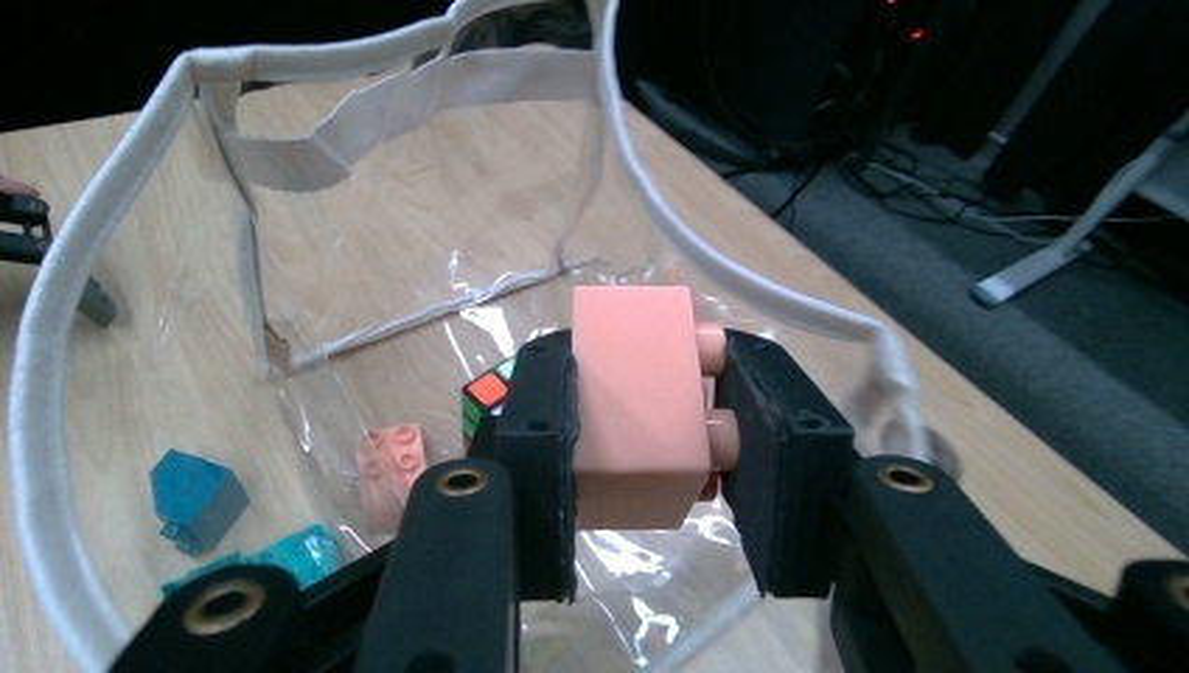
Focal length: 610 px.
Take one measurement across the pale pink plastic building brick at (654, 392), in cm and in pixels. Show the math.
Real size ≈ 4.0 cm
Endpoints: (652, 288), (657, 529)
Size in the image = √((657 − 652)² + (529 − 288)²) = 241 px
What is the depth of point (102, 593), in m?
0.116
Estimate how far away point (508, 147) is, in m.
0.521
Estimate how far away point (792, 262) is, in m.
0.479
